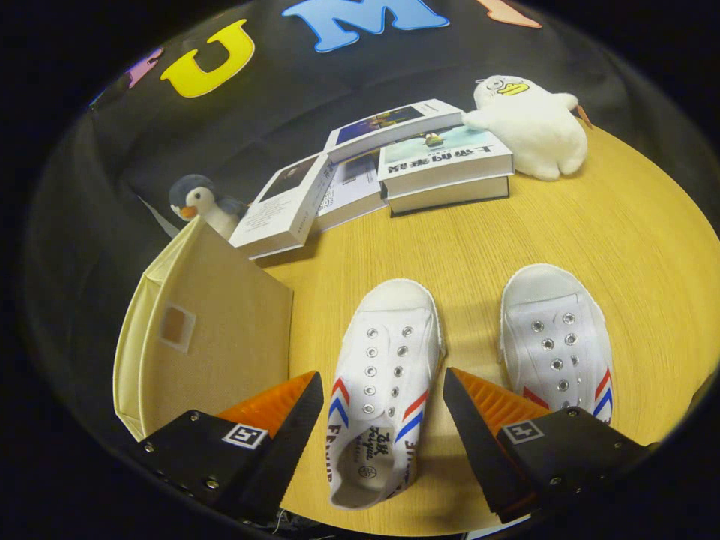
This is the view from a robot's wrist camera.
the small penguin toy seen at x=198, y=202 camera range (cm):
37.4
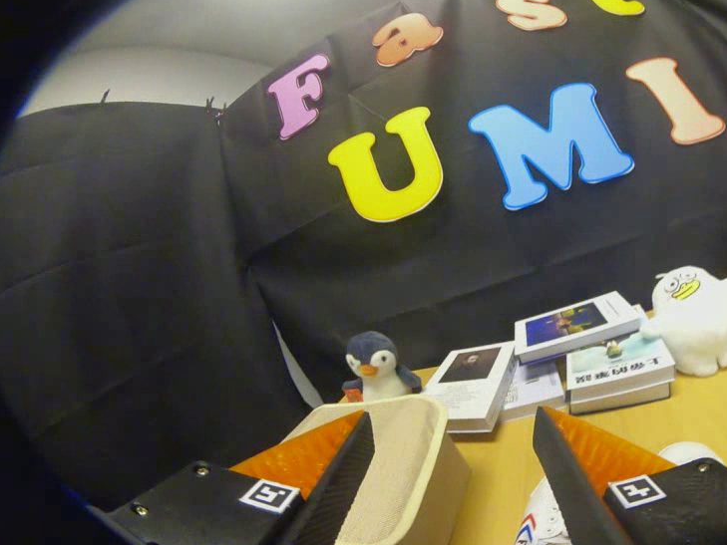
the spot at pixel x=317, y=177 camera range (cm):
98.8
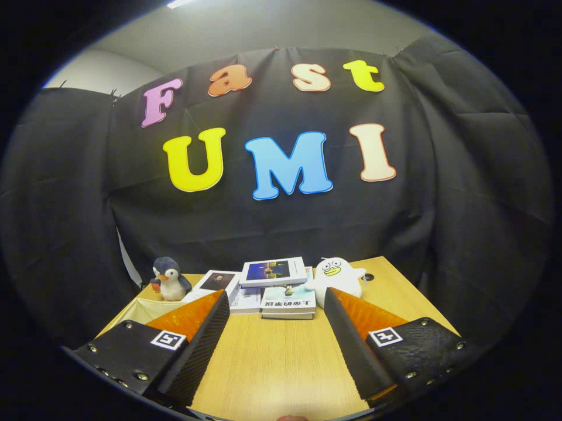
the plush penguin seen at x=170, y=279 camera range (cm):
57.1
